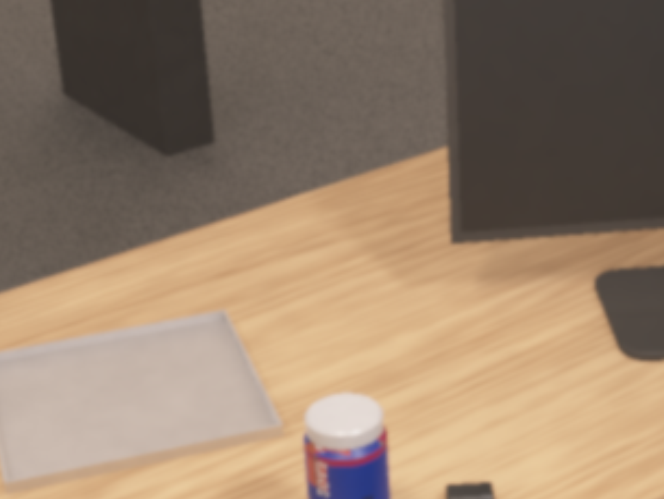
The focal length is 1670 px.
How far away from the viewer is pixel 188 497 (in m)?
1.348

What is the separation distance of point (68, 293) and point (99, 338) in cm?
11.8

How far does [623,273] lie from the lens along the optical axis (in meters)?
1.625

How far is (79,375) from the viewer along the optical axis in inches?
60.10

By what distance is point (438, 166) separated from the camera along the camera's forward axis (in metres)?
1.907

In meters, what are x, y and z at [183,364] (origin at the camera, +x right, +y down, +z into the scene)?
(-0.134, 0.104, 1.532)

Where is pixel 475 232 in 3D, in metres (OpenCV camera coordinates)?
(0.130, -0.016, 1.513)

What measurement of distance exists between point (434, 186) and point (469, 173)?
1.225 feet

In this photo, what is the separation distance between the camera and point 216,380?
1.504m

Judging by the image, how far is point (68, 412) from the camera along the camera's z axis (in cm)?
147.0

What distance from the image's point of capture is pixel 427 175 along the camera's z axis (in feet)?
6.192

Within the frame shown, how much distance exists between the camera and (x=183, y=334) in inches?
62.34

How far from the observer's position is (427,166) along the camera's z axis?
1.909m

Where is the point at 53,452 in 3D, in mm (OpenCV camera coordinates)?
(-231, 168, 1416)
